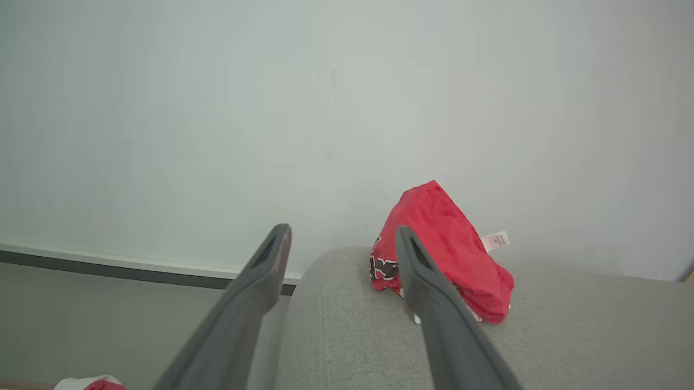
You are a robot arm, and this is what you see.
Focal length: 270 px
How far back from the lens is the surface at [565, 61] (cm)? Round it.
56
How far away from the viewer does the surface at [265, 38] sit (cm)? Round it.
50
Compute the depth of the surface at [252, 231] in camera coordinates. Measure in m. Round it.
0.68
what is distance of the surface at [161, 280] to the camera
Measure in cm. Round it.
71
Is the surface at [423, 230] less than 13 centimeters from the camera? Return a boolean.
false
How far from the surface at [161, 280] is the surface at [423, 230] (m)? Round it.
0.74
